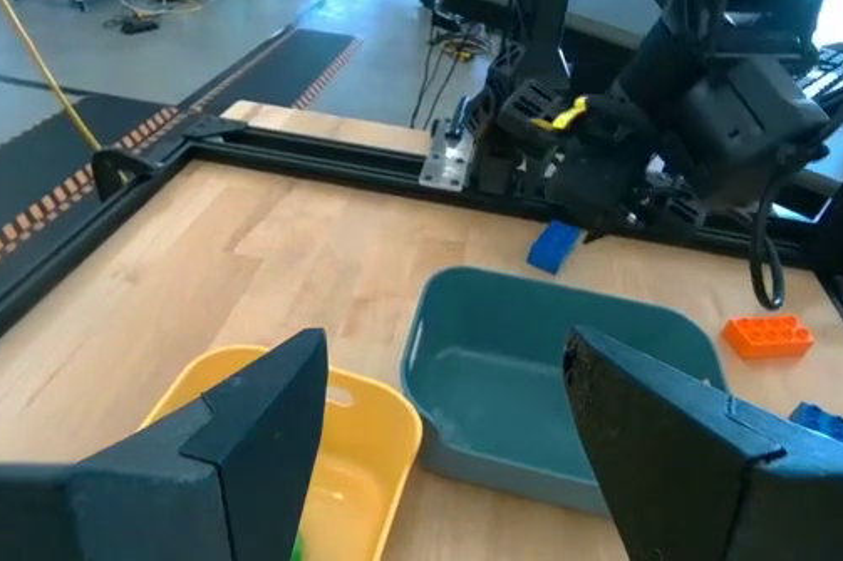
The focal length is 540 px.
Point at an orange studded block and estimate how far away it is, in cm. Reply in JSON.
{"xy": [765, 335], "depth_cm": 47.5}
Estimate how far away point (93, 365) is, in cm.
41.5
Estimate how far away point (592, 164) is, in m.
0.394
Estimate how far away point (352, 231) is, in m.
0.576
